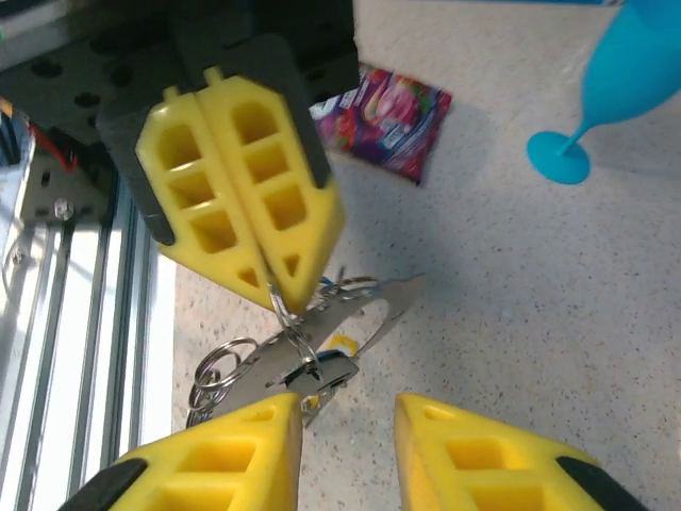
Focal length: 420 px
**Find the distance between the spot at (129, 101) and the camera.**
It's roughly 107 millimeters from the lens.

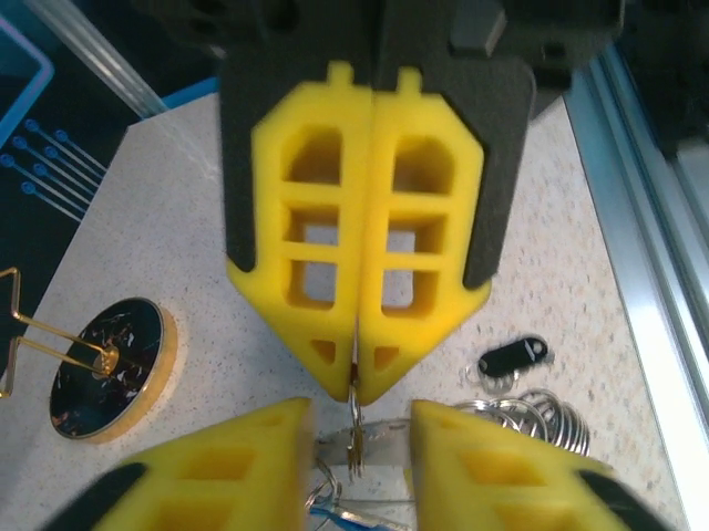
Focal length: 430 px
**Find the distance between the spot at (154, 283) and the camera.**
It's roughly 521 millimeters from the lens.

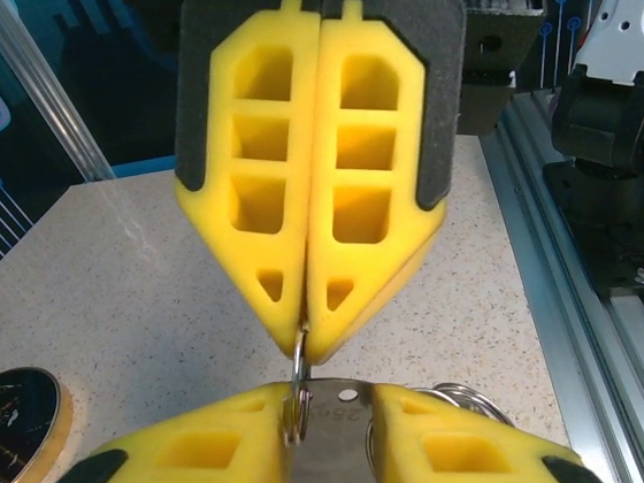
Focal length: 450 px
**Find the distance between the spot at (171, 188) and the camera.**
It's roughly 708 millimeters from the lens.

